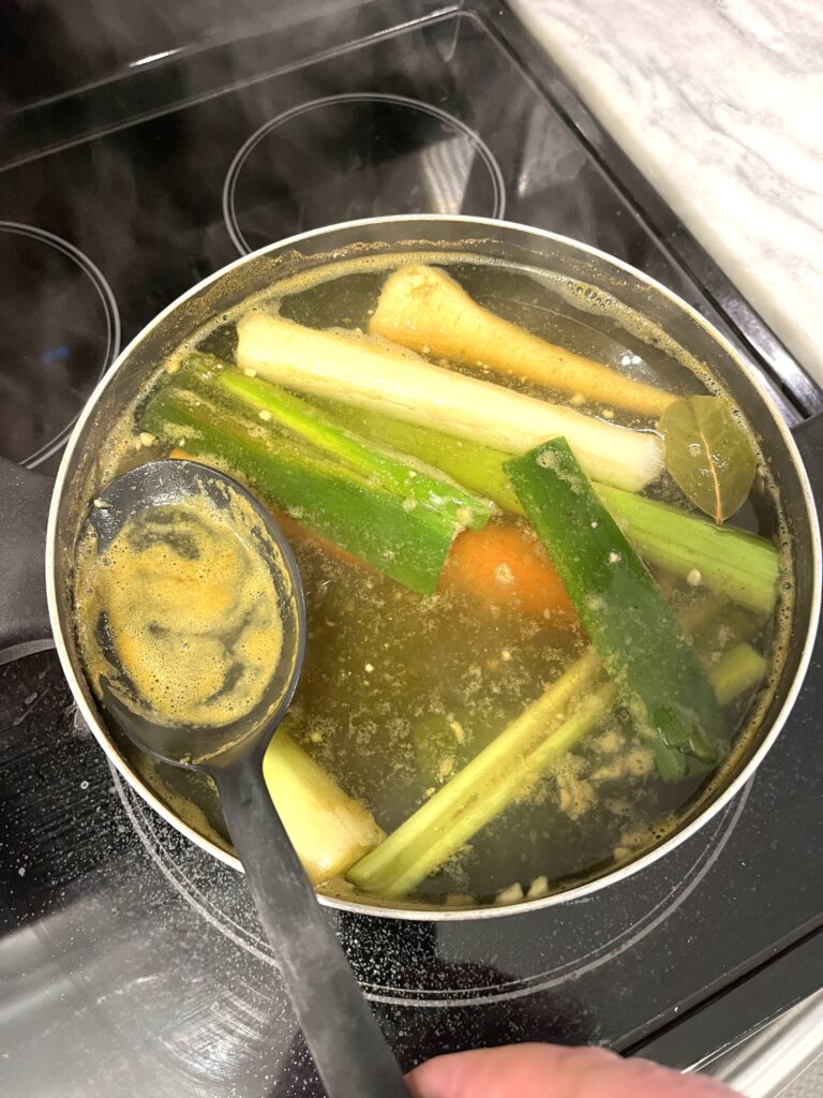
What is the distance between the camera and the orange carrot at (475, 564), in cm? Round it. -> 38 cm
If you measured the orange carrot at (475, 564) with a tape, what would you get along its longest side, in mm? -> 140 mm
